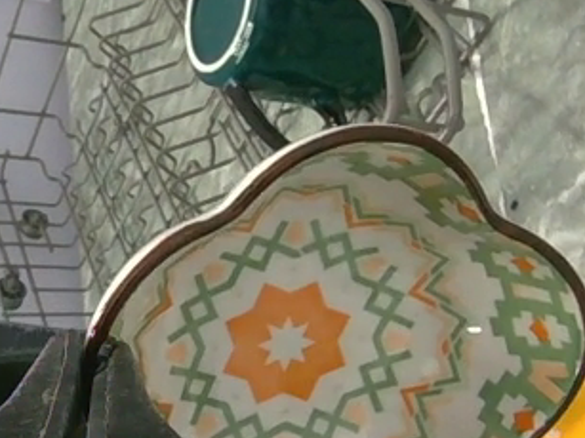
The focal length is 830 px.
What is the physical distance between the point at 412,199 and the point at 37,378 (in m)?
0.090

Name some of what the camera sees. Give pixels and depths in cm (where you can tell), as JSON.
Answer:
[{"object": "dark grey wire dish rack", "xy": [63, 139]}, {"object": "dark teal mug", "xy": [281, 14], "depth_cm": 40.6}]

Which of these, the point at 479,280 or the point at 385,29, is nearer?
the point at 479,280

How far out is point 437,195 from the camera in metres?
0.175

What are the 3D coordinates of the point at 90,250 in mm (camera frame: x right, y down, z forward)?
(-197, 31, 784)

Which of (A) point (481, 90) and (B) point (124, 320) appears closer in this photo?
(B) point (124, 320)

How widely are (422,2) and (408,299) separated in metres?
0.221

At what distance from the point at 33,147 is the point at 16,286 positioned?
0.159 meters

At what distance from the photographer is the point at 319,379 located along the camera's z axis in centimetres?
17.8

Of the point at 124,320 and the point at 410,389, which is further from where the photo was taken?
the point at 410,389

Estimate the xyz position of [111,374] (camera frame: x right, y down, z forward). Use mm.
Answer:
(-26, 22, 116)

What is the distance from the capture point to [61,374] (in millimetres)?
114

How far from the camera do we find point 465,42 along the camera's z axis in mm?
432

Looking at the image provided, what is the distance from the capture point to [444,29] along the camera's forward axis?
0.365 m

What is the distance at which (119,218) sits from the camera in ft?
2.398

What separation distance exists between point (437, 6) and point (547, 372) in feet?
0.894

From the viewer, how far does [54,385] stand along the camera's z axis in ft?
0.360

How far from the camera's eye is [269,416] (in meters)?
0.172
